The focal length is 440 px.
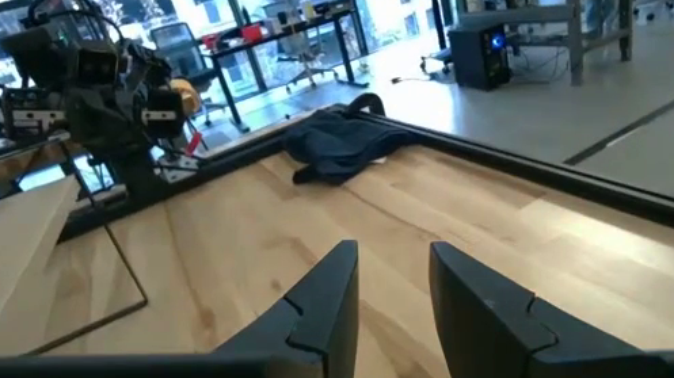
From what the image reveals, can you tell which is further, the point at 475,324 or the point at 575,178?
the point at 575,178

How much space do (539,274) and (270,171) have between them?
1.543 feet

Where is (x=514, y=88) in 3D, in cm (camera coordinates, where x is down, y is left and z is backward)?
(-83.4, -147.7, -357.2)

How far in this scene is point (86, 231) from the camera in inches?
27.30

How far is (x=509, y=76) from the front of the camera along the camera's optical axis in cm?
378.6

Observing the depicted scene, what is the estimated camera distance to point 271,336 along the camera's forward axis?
0.06m

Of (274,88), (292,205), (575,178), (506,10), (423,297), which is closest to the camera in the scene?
(423,297)

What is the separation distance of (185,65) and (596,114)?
399.6 cm

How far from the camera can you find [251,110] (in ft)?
16.53

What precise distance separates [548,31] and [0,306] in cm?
429.1

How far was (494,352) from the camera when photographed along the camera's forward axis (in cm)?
6.7

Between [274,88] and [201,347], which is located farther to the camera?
[274,88]

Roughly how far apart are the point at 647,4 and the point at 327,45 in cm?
342.4

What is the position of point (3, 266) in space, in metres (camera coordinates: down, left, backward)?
(0.041, 0.178, -0.245)

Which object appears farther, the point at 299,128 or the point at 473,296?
the point at 299,128

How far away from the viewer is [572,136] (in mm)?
2530

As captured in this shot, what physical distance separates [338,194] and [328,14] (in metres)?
4.80

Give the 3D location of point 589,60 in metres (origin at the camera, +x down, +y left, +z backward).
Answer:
(-1.133, -2.217, -3.721)

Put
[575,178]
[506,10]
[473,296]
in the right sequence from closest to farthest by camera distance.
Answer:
1. [473,296]
2. [575,178]
3. [506,10]

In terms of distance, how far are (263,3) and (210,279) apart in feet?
16.26

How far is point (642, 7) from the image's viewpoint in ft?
14.10

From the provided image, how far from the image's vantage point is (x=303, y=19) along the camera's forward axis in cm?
490.6

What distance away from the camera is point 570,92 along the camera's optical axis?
10.400ft
